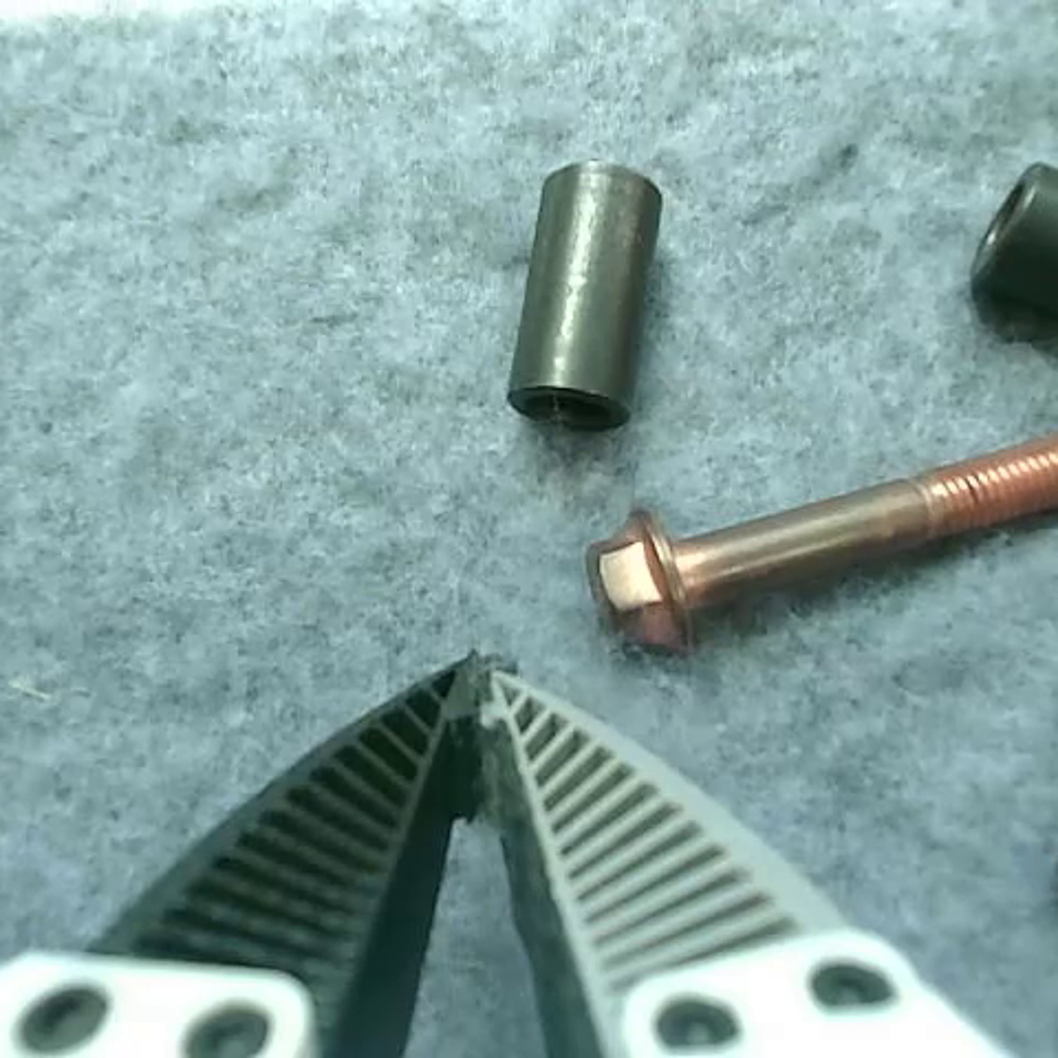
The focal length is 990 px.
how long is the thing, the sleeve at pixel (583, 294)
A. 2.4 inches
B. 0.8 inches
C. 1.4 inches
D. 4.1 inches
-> C.
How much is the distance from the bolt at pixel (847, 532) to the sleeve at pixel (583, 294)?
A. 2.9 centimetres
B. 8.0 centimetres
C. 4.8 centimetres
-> C.
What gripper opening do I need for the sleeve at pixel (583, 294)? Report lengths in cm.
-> 1.7 centimetres
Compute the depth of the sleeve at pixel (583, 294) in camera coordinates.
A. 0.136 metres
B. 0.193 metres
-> A.
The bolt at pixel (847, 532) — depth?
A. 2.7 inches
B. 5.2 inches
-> B.
